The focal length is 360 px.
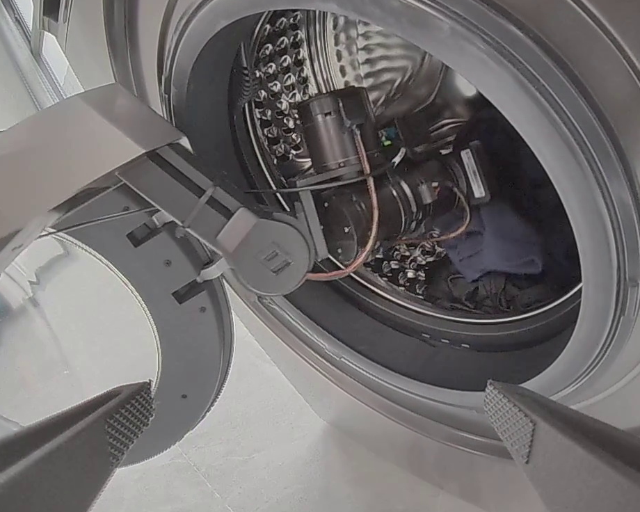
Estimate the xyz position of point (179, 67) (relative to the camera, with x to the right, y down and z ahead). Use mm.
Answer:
(-87, -114, 194)

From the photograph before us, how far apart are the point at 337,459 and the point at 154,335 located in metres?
0.410

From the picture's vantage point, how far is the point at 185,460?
721 millimetres

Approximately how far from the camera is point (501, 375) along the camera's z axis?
23.6 cm

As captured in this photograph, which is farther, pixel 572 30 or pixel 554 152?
pixel 554 152

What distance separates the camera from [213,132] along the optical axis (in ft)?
0.881

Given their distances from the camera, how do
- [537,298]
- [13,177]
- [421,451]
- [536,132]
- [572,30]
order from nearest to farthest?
[572,30] → [536,132] → [13,177] → [537,298] → [421,451]

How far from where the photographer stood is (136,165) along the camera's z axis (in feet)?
0.665

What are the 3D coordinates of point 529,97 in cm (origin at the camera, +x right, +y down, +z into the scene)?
(6.3, -4.6, 9.3)

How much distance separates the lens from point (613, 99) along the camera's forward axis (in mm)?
77

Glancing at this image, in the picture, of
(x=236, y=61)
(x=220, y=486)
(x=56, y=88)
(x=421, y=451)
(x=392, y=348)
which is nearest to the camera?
(x=236, y=61)

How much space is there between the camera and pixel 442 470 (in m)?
0.407

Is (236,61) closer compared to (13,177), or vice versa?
(13,177)

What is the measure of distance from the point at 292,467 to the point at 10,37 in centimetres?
373.1

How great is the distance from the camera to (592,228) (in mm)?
107

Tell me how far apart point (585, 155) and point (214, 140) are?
10.05 inches

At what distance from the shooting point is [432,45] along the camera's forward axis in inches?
3.91

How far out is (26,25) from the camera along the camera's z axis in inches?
83.04

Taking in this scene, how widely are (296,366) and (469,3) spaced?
18.80 inches

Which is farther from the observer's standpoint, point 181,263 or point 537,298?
point 181,263

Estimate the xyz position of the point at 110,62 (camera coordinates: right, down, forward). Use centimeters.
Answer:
(-17.5, -15.6, 24.5)

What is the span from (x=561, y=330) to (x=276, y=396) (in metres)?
0.671

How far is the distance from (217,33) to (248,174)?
6.98 inches
